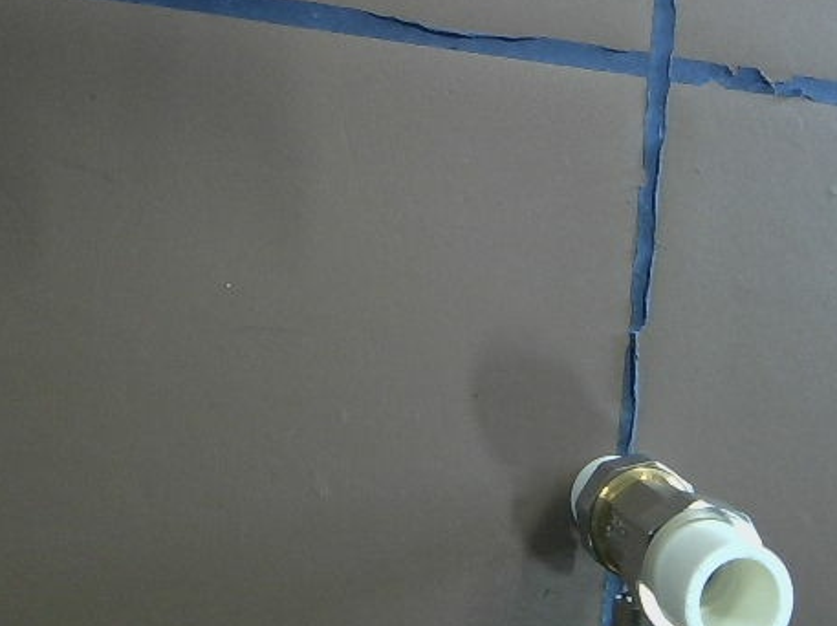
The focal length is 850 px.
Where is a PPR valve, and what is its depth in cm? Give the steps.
Position in the image: (696, 566)
Edge pixels: (633, 595), (734, 509)
Size in the image = √((734 − 633)² + (595 − 509)²) = 133 px
Physical size ≈ 3.9 cm
Depth = focal length × physical size / size in the image = 850 × 3.9 / 133 = 24.9 cm
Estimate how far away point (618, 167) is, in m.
0.333
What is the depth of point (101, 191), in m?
0.294
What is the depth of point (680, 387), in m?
0.336
